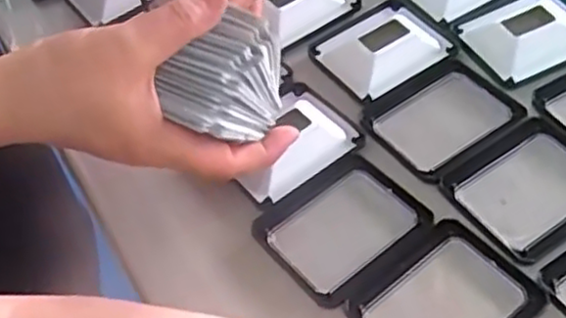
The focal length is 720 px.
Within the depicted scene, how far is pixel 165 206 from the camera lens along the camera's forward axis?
411mm

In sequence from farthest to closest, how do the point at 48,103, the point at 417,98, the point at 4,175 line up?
the point at 417,98, the point at 4,175, the point at 48,103

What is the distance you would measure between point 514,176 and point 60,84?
0.827ft

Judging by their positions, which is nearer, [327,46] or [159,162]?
[159,162]

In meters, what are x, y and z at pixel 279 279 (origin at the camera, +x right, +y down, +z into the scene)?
(-0.002, 0.065, 0.385)

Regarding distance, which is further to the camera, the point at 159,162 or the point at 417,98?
the point at 417,98

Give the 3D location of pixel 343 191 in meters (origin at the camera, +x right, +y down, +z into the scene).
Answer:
(0.034, 0.018, 0.411)

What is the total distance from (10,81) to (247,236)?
151mm

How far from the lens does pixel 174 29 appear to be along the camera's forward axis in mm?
344

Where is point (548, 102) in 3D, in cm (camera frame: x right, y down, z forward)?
(16.2, -3.5, 44.2)

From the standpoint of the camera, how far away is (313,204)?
412 mm

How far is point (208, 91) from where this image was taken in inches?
13.55

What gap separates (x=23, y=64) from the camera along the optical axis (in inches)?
12.81

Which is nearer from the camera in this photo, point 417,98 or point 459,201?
point 459,201

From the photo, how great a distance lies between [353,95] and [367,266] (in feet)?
0.421

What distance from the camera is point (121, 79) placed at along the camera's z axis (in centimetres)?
32.8

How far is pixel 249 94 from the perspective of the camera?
0.350m

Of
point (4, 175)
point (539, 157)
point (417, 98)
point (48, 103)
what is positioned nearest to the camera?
point (48, 103)

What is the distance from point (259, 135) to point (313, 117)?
7.2 centimetres

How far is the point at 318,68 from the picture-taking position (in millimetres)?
490

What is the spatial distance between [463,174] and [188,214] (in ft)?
0.522

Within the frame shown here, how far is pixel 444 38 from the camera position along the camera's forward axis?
18.99 inches

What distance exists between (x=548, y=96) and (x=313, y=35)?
160 mm
